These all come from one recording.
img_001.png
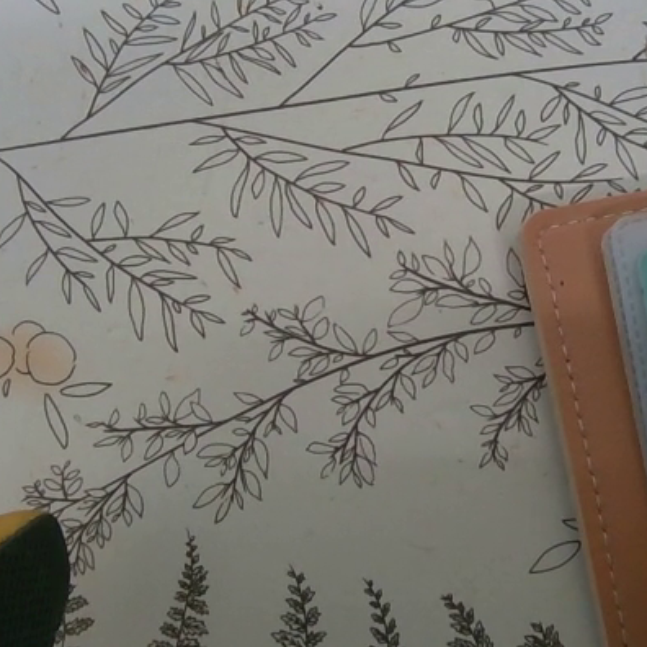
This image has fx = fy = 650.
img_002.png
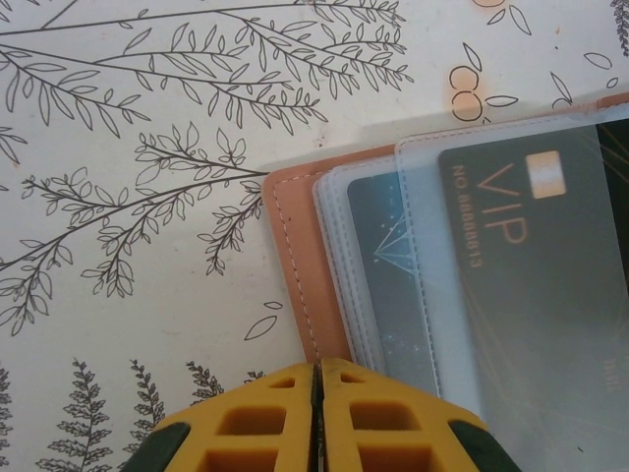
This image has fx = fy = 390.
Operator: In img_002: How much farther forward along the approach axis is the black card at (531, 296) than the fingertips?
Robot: 1.2 cm
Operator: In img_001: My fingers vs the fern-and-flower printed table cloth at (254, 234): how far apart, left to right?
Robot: 2.1 cm to the left
